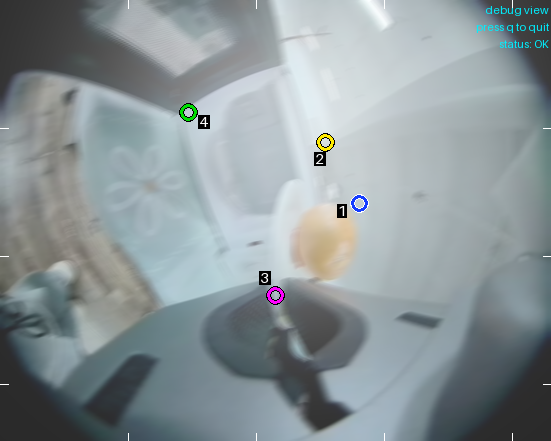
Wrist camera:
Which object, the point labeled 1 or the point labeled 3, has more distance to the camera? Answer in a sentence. Looking at the point labeled 1 and the point labeled 3, the one further back is the point labeled 1.
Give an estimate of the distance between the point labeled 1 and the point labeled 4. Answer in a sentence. From the point labeled 1 to the point labeled 4 it is 5013mm.
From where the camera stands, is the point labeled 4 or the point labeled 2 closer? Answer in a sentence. Weighing the point labeled 4 against the point labeled 2 for camera distance, the nearer is the point labeled 4.
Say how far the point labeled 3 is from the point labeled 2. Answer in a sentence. Measured point to point, the point labeled 3 and the point labeled 2 are 4039mm apart.
